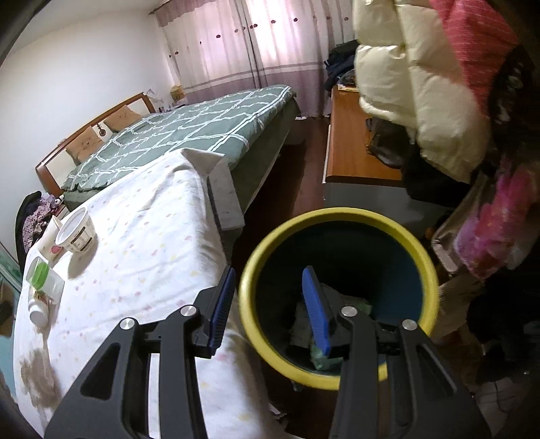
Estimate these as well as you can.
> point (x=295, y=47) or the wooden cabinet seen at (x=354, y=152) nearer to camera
Looks like the wooden cabinet seen at (x=354, y=152).
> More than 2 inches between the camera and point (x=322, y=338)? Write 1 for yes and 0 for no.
1
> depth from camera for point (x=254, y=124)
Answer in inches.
42.3 inches, roughly.
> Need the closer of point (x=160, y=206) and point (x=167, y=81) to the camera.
That would be point (x=160, y=206).
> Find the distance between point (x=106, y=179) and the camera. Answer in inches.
Maybe 40.7 inches.
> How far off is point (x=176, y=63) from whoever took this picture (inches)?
I'd say 93.6 inches.
